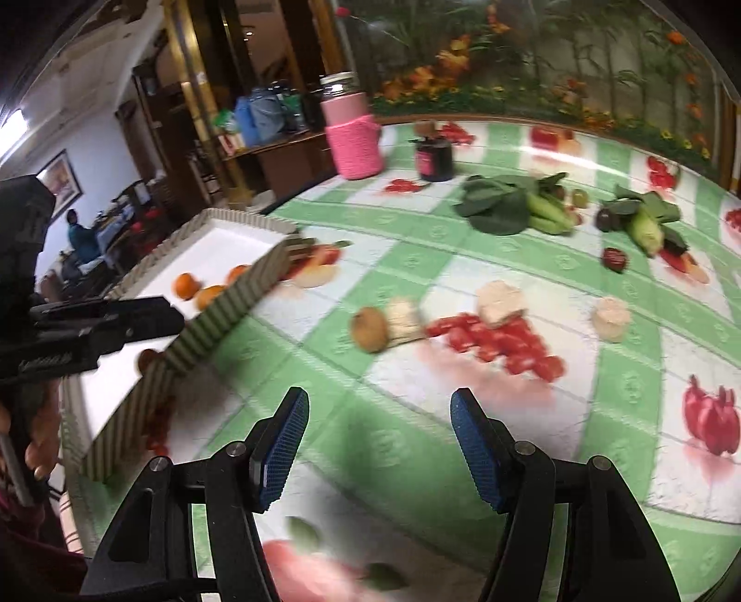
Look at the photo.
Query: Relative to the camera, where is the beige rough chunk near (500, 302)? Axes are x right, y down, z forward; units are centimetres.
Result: (7.8, -1.0, 17.0)
